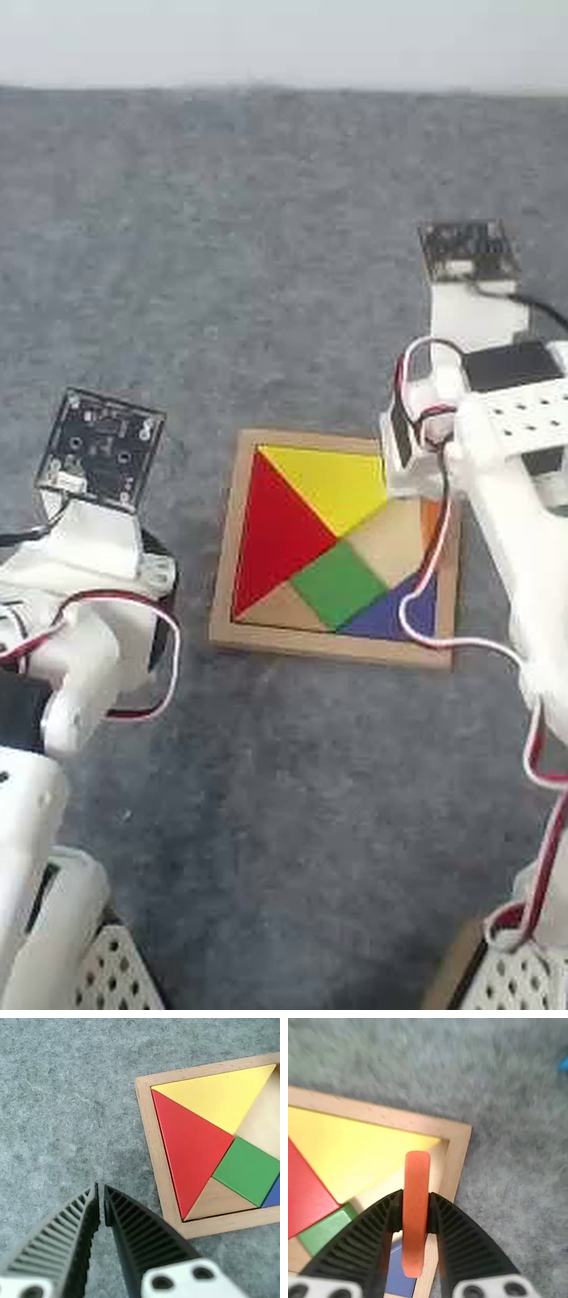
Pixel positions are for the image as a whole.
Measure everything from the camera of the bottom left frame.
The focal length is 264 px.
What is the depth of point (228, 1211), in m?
0.164
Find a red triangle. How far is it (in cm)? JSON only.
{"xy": [189, 1142], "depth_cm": 17.1}
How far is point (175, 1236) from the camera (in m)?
0.091
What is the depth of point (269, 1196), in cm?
16.5
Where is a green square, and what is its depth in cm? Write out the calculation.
Location: (247, 1171)
Edges: (224, 1156), (271, 1185)
Size in pixels = √((271 − 224)² + (1185 − 1156)²) = 55 px
True size ≈ 3.4 cm
Depth = focal length × true size / size in pixels = 264 × 3.4 / 55 = 16.3 cm
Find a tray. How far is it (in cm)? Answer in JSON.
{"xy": [148, 1135], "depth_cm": 17.4}
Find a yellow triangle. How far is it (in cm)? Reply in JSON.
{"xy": [221, 1094], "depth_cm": 17.8}
